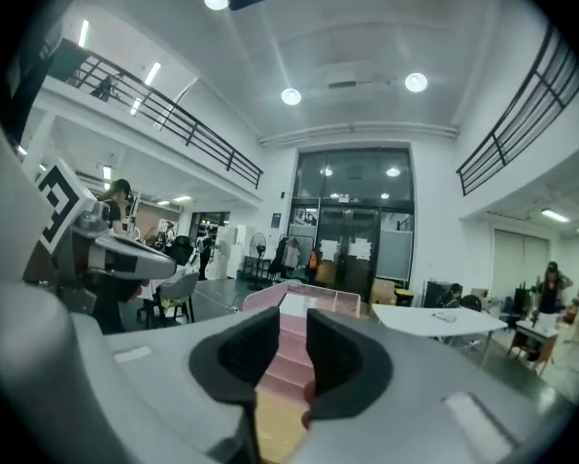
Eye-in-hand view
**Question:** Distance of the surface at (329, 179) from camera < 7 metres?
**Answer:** yes

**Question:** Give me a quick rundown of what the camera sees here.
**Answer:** A fisheye view past dark gripper jaws, with a pink container just beyond them, in a large white-walled workspace. There are tall dark-framed glass doors at the back, railed balconies on both sides, and a white table to the right. A few people are around the room, and a black-and-white square marker is on the left.

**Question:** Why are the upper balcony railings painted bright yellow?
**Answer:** They aren't yellow, they're dark.

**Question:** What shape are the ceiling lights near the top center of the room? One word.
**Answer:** Round

